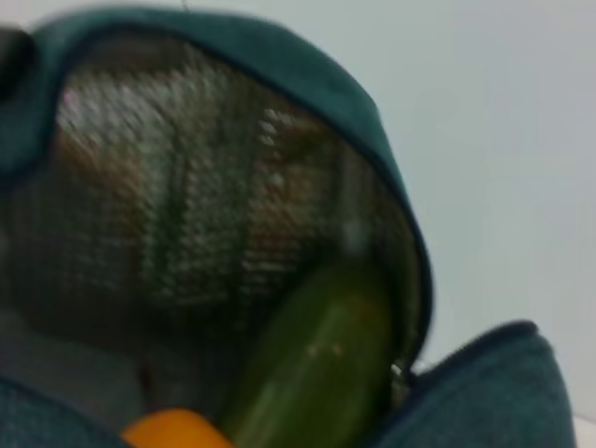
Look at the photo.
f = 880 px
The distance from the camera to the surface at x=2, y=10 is 85 centimeters.
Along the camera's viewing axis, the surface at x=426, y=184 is 48 centimeters out.
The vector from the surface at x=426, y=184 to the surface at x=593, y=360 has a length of 13 centimeters.
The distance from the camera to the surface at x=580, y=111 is 39 centimeters.
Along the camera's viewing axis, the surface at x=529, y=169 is 42 centimeters out.
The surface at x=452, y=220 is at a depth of 47 centimeters.
